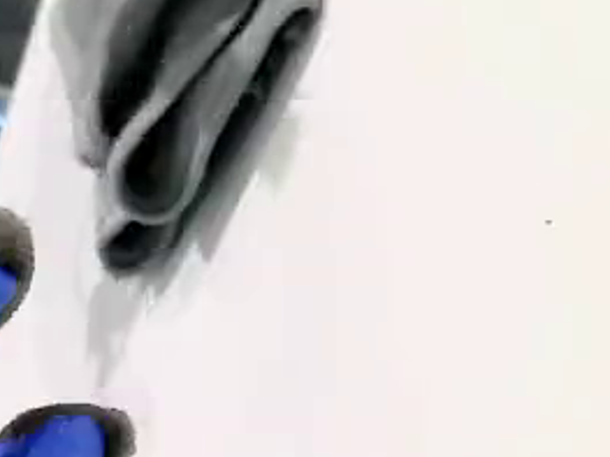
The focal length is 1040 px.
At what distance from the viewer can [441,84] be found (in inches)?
9.19

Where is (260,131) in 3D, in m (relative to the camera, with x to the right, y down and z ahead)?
(-0.013, -0.029, 0.321)

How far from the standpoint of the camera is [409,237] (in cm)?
22.5

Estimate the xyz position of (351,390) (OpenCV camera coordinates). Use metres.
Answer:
(0.010, 0.035, 0.224)

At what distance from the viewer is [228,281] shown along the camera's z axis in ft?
0.989

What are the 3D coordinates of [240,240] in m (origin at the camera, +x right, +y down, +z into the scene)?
(-0.019, 0.003, 0.305)

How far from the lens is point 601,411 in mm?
160

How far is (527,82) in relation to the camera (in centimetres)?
20.5

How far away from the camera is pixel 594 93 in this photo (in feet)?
0.613

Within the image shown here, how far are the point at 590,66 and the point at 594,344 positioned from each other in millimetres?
51

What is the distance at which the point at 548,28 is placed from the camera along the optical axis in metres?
0.205

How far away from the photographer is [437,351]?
0.201m

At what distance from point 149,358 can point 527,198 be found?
0.175 m

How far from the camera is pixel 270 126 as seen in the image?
0.315 metres
